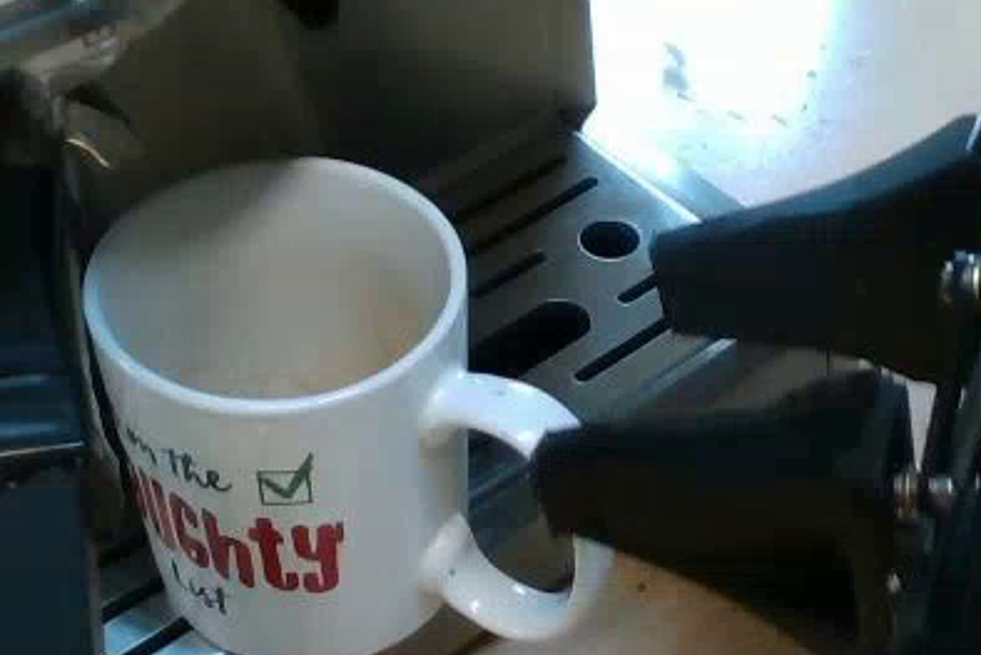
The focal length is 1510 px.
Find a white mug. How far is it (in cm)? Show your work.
Pixel: (275, 307)
Edges: (272, 163), (407, 637)
Size in the image = √((407 - 272)² + (637 - 163)²) = 493 px
Real size ≈ 11.8 cm
Distance from the camera = focal length × real size / size in the image = 1510 × 11.8 / 493 = 36.1 cm
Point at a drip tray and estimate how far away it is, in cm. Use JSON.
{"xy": [556, 225], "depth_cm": 47.8}
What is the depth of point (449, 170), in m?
0.487
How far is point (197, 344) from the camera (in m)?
0.338
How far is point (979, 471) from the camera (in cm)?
24.2
